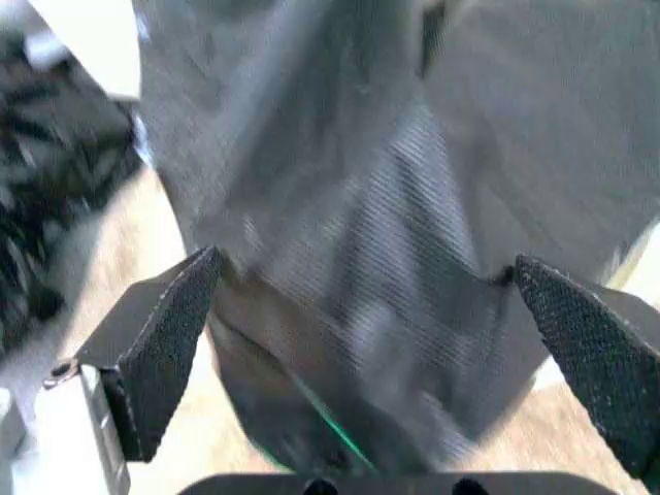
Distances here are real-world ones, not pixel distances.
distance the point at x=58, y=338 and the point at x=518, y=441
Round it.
78 cm
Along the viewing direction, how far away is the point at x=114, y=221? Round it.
72 cm
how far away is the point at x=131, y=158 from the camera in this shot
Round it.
77 cm
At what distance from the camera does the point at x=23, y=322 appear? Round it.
65 cm
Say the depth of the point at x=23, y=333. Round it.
65 cm
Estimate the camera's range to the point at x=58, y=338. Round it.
65 cm
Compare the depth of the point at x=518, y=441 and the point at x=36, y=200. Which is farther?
the point at x=36, y=200
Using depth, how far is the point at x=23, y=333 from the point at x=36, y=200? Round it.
20 cm
